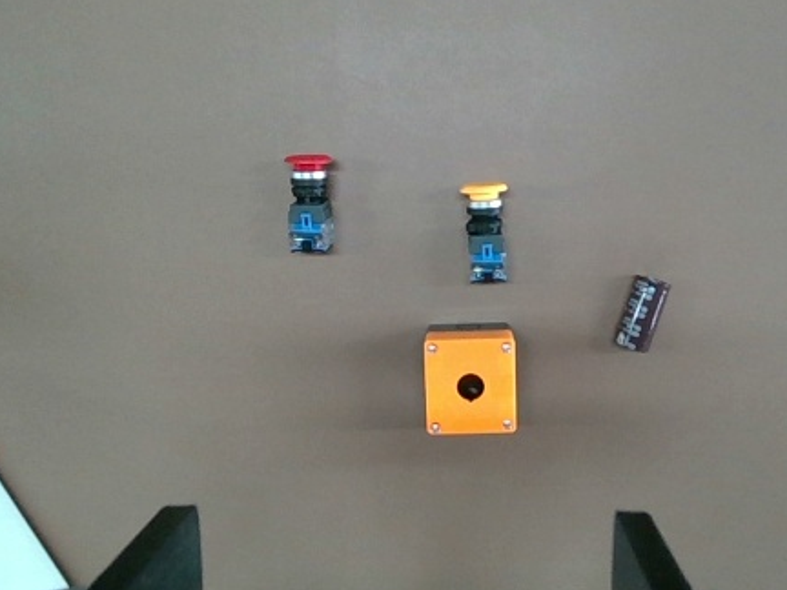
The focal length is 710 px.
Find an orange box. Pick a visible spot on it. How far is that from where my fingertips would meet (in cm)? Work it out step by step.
Where the fingertips would meet: pixel (413, 528), depth: about 16.4 cm
Orange box: pixel (469, 359), depth: about 55.6 cm
Forward = object depth - fingertip depth = 55.6 - 16.4 = 39.2 cm
Right of the fingertips: about 1.8 cm
Down from the fingertips: about 0.9 cm
Total distance = sqrt(forward^2 + right^2 + down^2) = sqrt(39.2^2 + 1.8^2 + 0.9^2) = 39.3 cm
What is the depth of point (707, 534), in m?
0.642
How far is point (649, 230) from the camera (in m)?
0.602
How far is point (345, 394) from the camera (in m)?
0.626
